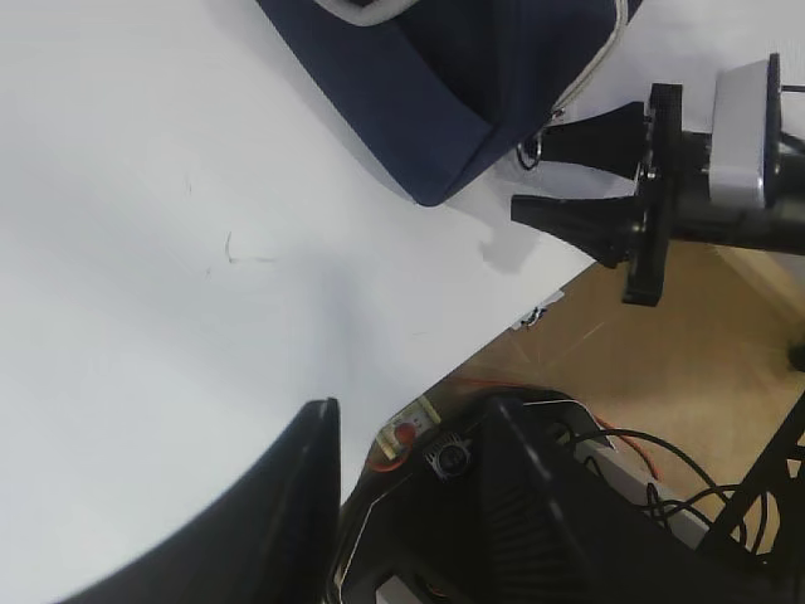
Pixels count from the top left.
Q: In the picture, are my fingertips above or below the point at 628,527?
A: The fingertips appear above the point at 628,527 in the picture.
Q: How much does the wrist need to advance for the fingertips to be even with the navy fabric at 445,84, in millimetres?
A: Around 249 mm forward.
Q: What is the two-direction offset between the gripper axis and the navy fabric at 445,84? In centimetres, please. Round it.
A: Go 2 cm right and 5 cm up.
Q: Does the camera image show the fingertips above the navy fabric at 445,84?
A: No.
